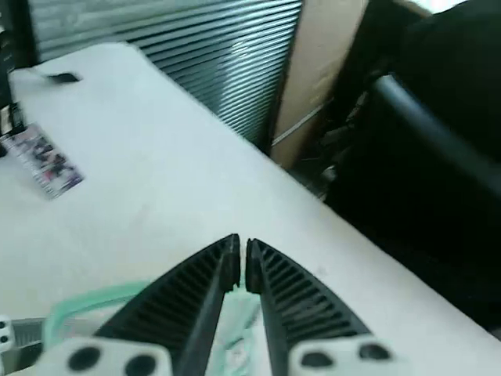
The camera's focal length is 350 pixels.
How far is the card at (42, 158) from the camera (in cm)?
46.0
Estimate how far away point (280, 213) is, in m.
0.532
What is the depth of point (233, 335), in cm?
40.4
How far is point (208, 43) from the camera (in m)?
0.956
